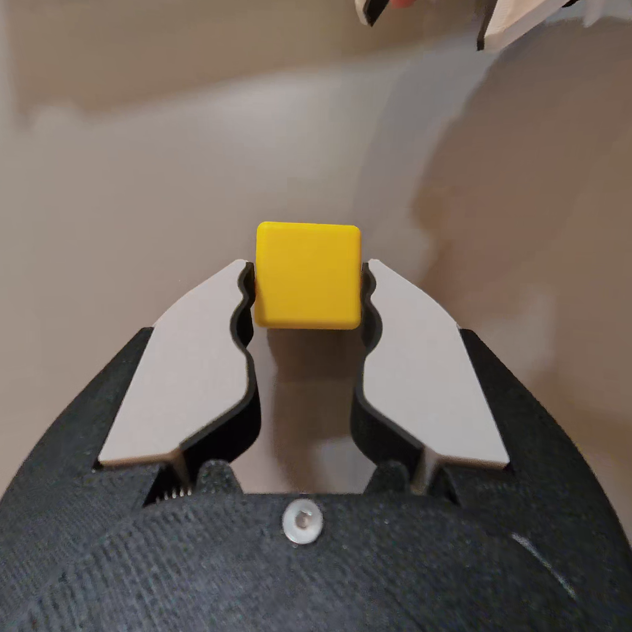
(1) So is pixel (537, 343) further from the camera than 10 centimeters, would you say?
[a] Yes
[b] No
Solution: [a] Yes
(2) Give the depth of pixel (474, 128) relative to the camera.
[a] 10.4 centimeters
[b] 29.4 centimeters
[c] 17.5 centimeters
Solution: [c] 17.5 centimeters
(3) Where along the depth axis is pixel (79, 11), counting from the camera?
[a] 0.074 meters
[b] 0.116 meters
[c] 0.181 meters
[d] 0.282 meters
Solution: [c] 0.181 meters
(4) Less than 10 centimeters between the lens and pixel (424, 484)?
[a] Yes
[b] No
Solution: [a] Yes
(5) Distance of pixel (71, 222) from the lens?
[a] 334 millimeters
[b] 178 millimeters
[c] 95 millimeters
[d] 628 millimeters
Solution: [b] 178 millimeters
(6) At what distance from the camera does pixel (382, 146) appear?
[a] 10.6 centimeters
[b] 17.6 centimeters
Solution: [b] 17.6 centimeters
